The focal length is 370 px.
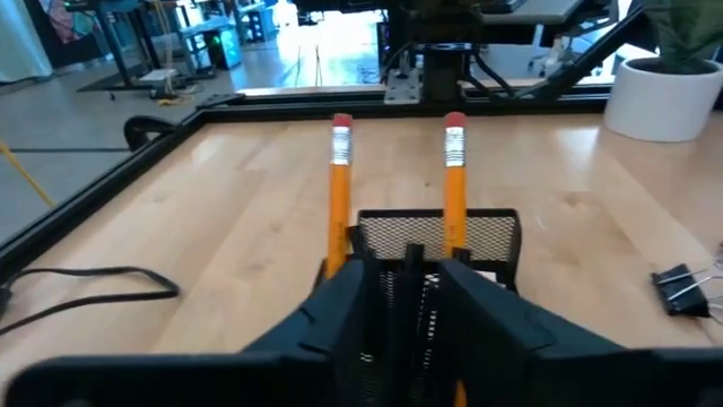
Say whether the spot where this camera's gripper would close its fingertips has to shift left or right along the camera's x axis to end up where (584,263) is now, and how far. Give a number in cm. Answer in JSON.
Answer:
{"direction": "right", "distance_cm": 14.8}

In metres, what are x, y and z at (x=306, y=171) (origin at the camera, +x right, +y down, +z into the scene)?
(-0.064, -0.040, 0.407)

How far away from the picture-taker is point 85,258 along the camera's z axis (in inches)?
11.94

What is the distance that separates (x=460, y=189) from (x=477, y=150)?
31.9cm

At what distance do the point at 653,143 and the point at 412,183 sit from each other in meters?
0.28

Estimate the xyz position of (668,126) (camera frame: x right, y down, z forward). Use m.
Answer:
(0.333, -0.089, 0.396)

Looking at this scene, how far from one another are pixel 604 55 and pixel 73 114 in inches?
170.63

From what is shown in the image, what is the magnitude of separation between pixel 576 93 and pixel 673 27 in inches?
5.39

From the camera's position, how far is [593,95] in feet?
1.61

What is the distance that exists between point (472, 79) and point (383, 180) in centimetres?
24.2

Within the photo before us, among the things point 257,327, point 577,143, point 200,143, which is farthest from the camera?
point 200,143

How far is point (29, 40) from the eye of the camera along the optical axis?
424.8cm

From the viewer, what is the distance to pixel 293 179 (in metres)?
0.40

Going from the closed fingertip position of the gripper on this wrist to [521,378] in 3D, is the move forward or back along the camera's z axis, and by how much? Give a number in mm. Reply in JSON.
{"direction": "back", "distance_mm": 49}

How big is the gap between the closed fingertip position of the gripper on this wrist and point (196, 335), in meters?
0.18

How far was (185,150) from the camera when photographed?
1.569 feet

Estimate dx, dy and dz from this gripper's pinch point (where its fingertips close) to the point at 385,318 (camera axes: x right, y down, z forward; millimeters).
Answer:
(-3, 16, 6)

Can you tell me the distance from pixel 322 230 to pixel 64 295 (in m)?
0.20

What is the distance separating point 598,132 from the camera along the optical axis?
1.438ft

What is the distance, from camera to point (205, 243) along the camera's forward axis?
1.018 ft

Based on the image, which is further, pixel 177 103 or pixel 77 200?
pixel 177 103

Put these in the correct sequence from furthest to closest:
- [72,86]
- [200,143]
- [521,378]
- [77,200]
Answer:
[72,86] > [200,143] > [77,200] > [521,378]

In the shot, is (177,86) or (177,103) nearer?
(177,103)

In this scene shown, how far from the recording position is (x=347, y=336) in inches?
2.91

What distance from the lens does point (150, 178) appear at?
1.378 ft

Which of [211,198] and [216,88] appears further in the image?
[216,88]

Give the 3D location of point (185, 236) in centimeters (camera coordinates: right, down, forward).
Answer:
(-15.7, 2.6, 32.0)
